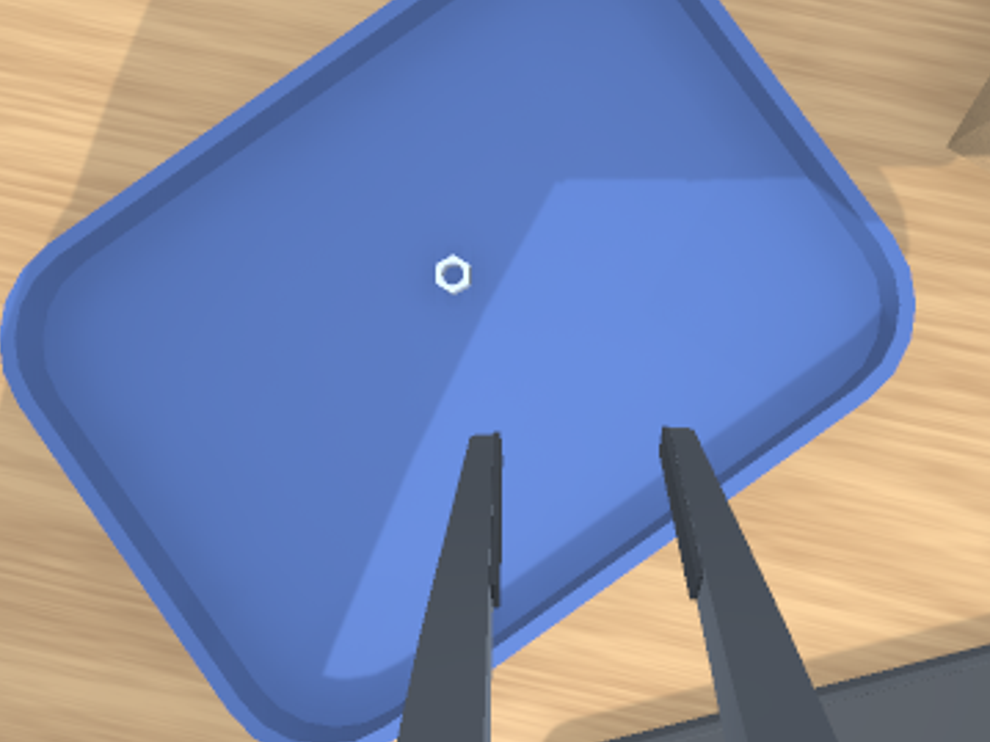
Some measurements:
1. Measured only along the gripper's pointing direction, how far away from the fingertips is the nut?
0.069 meters
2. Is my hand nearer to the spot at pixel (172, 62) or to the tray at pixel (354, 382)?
the tray
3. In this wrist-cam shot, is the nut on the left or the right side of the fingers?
left
